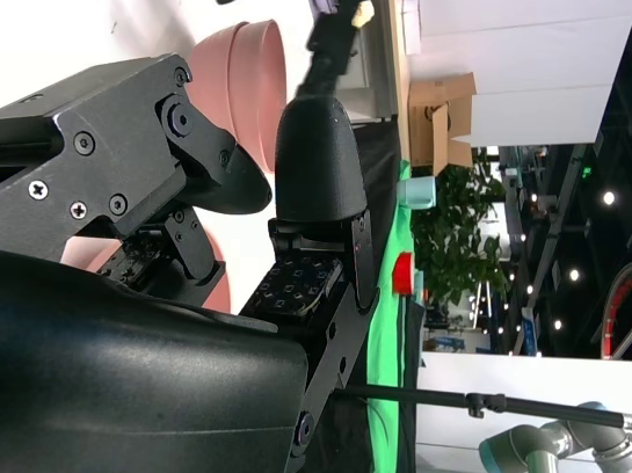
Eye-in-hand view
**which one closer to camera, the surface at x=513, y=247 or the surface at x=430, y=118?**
Should be the surface at x=430, y=118.

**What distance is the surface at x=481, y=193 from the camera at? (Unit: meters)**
About 3.66 m from the camera.

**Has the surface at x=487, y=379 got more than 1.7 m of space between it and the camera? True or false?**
True

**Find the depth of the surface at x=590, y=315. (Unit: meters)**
Around 4.57 m.

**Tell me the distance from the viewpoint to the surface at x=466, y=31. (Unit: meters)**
The surface at x=466, y=31 sits about 2.04 m away.

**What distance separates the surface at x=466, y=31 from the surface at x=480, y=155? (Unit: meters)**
~1.86 m

